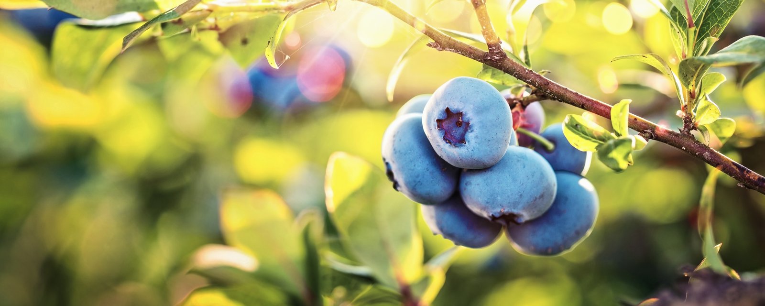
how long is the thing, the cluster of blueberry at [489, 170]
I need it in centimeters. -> Probably 4 centimeters.
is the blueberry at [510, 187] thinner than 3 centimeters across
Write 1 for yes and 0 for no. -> 1
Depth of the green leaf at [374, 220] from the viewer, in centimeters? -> Depth: 14 centimeters.
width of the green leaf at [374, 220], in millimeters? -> Close to 15 millimeters.
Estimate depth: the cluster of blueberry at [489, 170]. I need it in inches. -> Approximately 4 inches.
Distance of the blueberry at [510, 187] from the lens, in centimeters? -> About 11 centimeters from the camera.
